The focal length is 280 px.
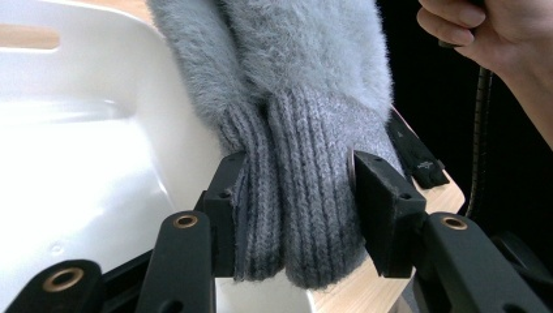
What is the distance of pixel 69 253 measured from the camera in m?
0.200

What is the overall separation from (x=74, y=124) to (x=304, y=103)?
9.61 inches

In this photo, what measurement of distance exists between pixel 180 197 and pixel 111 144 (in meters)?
0.080

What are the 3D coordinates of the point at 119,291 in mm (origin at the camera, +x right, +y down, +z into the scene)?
(-34, 29, 60)

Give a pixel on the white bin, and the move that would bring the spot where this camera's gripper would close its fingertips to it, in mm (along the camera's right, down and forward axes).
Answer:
(98, 129), offset (-173, -32, 144)

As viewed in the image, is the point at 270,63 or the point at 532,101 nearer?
the point at 270,63

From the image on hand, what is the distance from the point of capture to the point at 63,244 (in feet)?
0.657

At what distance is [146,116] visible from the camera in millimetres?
272

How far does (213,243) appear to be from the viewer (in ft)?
0.231

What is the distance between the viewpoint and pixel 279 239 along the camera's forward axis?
0.090 metres

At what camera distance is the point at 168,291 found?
0.160ft

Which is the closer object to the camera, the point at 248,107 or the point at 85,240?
the point at 248,107

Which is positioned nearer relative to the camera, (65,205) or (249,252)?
(249,252)

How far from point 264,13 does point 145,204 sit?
0.206 meters

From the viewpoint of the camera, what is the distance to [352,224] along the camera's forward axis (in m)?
0.089

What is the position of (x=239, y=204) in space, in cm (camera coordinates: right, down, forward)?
(-1.1, 1.4, 8.2)

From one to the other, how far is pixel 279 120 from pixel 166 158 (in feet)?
0.656

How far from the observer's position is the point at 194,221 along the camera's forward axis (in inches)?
2.70
